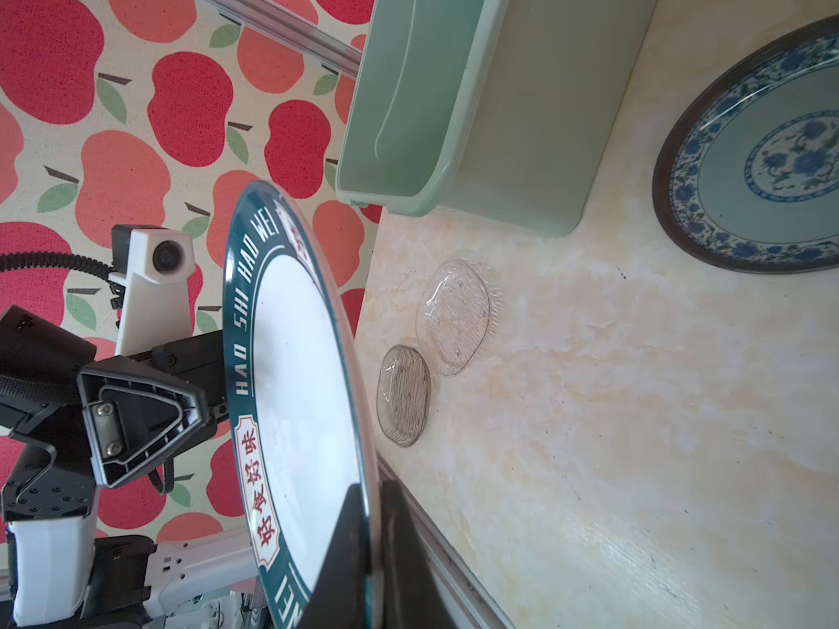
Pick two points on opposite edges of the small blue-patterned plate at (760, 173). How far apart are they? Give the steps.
Physical span ≈ 14.8 cm
Edge pixels: (761, 49), (761, 272)
Span in pixels = 272 - 49 = 223 px
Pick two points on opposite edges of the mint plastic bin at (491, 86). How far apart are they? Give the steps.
Physical span ≈ 28.8 cm
Edge pixels: (357, 83), (613, 119)
Span in pixels = √((613 - 357)² + (119 - 83)²) = 259 px
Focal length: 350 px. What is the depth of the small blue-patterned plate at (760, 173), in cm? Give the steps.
Distance from the camera = focal length · physical span / span in pixels = 350 · 14.8 / 223 = 23.2 cm
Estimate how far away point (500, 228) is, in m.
0.45
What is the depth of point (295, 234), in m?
0.11
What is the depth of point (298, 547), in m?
0.17
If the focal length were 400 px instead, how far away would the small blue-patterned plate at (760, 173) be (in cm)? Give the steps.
Distance from the camera = focal length · physical span / span in pixels = 400 · 14.8 / 223 = 26.5 cm
